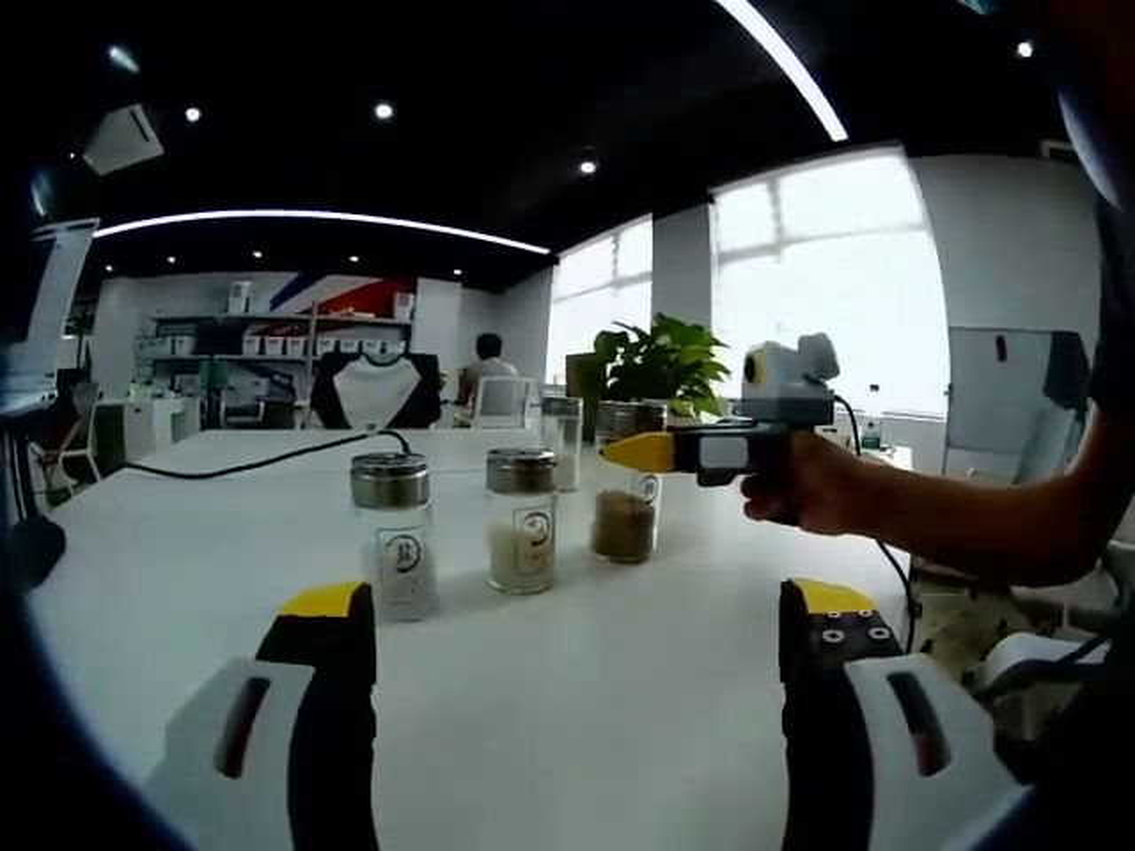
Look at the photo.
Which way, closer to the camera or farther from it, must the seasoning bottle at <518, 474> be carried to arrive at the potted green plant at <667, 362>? farther
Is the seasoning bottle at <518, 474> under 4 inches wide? yes
